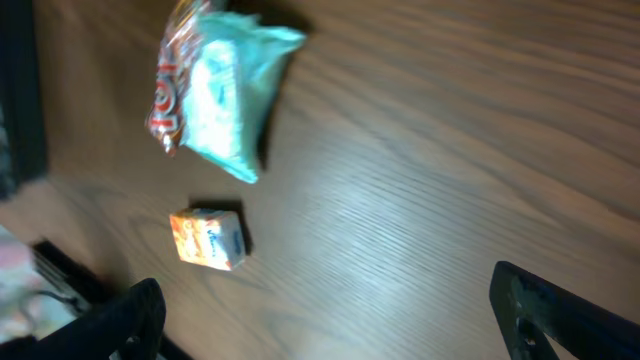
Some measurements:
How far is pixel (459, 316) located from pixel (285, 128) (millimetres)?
195 millimeters
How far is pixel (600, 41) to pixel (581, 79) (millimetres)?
18 millimeters
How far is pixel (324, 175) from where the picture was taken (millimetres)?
256 millimeters
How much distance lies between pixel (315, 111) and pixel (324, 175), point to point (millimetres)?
50 millimeters
